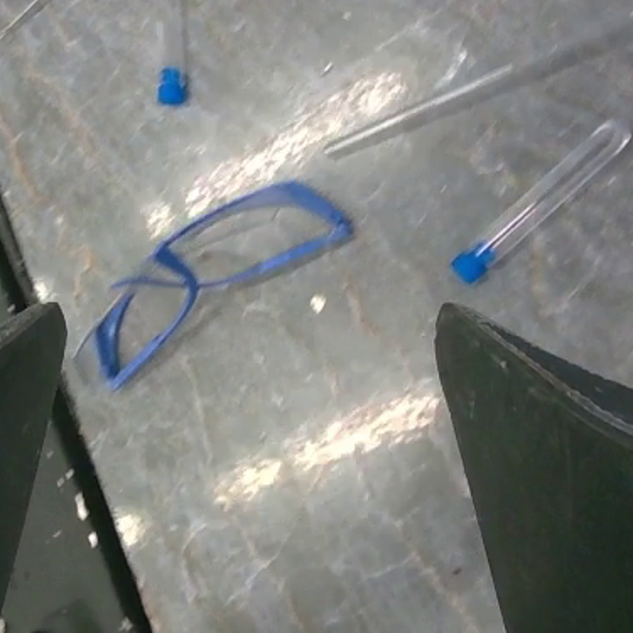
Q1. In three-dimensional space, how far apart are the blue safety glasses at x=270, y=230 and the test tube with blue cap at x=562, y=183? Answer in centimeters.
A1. Around 13.1 centimetres.

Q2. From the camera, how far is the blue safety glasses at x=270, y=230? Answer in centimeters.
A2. Around 32.1 centimetres.

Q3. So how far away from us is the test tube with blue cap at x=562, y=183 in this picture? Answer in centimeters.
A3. Around 27.4 centimetres.

